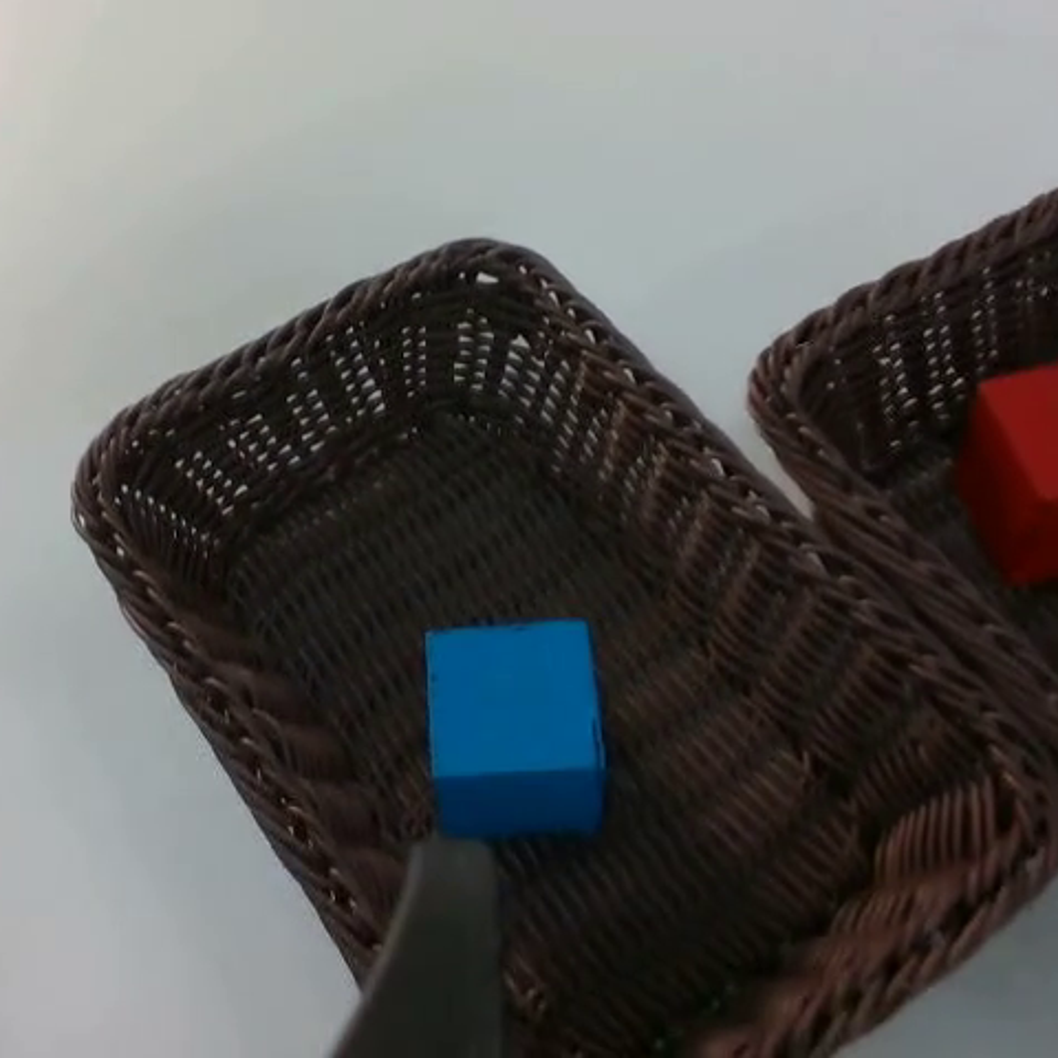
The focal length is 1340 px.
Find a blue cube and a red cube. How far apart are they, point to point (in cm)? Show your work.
Blue cube: at (512, 693), depth ≈ 39.6 cm
Red cube: at (1017, 468), depth ≈ 42.2 cm
Offset across the image ≈ 17.3 cm
Depth offset = 42.2 - 39.6 = 2.6 cm
Total distance = √(offset across the image² + depth offset²) = √(17.3² + 2.6²) = 17.5 cm
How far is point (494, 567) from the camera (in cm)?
48.1
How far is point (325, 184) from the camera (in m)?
0.611
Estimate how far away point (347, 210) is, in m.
0.601
